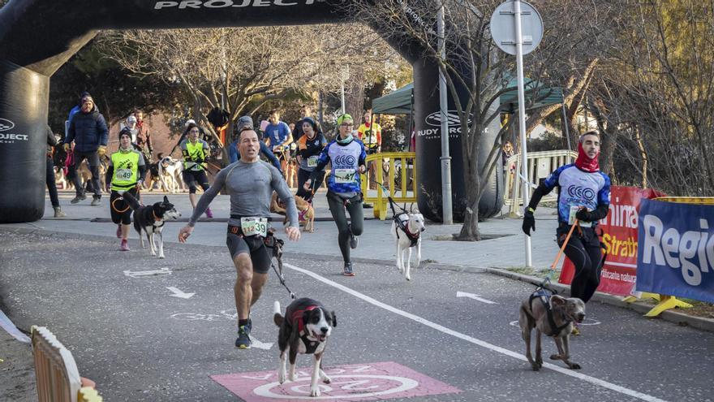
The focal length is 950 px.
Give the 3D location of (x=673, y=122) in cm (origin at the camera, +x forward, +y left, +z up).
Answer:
(1180, -391, 97)

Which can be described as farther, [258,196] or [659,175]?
[659,175]

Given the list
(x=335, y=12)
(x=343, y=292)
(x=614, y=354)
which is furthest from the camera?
(x=335, y=12)

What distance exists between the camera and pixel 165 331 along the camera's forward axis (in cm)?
890

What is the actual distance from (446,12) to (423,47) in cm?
176

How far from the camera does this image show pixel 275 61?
33969 mm

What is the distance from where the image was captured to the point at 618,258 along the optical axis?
1058 centimetres

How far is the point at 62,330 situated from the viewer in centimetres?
900

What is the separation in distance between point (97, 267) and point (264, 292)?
10.9 feet

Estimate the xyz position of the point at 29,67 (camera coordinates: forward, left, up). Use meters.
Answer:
(17.59, 6.03, 2.45)

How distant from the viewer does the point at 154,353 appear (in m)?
7.96

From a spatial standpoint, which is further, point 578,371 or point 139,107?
point 139,107

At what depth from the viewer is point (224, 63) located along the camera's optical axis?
111ft

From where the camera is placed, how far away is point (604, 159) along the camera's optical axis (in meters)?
24.6

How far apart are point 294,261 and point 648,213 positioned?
18.4 ft

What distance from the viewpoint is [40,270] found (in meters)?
13.0

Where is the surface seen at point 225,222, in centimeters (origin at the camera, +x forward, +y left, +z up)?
(1923, 266, -44)

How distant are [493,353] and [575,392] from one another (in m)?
1.36

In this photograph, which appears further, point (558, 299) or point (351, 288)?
point (351, 288)

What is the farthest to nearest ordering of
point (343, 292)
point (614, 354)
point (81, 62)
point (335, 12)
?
point (81, 62) → point (335, 12) → point (343, 292) → point (614, 354)

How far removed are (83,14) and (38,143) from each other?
2.70 meters

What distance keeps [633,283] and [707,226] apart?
1.39m

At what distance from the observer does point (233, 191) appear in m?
8.41
